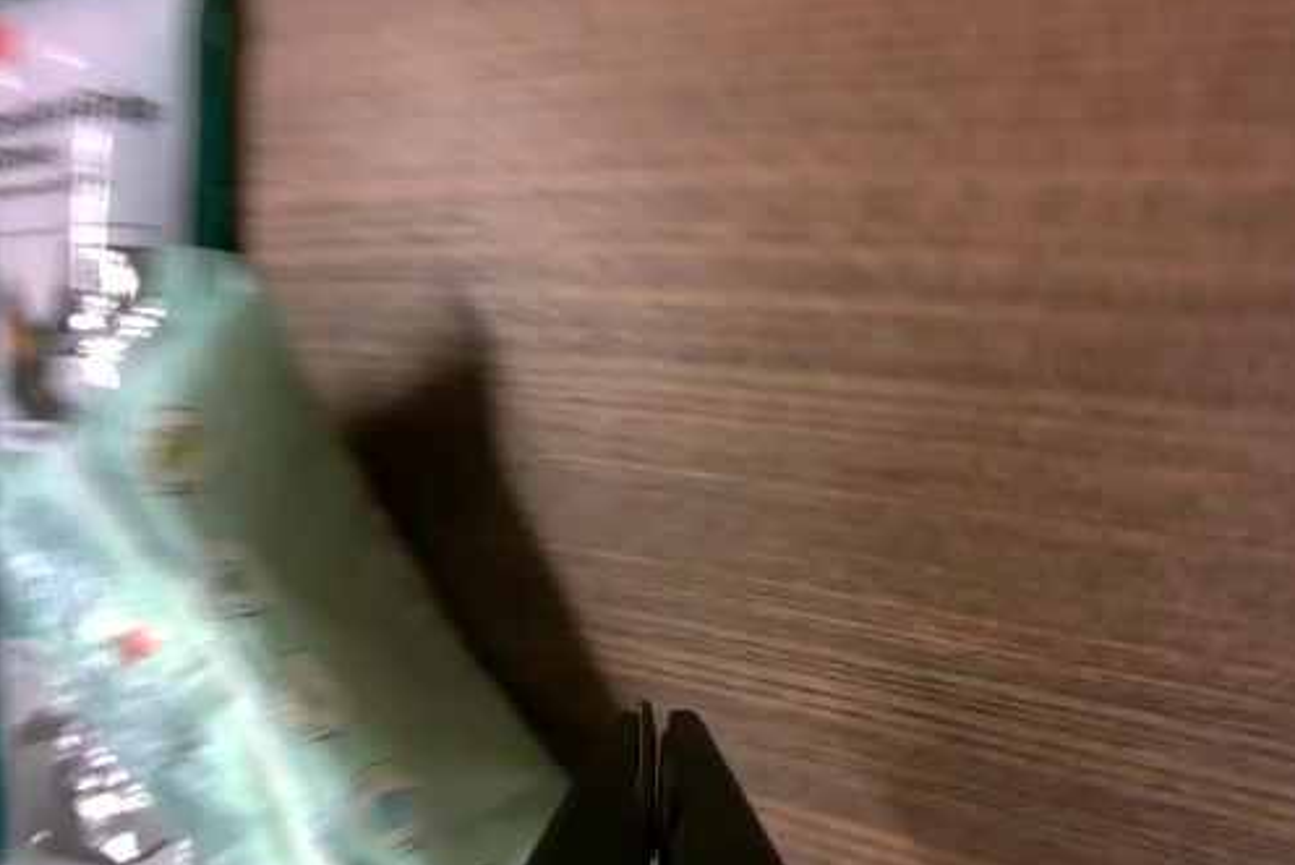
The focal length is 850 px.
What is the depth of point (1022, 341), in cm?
11.0
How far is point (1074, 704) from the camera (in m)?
0.110
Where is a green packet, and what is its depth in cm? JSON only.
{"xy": [236, 633], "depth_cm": 11.8}
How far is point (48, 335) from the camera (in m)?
0.174
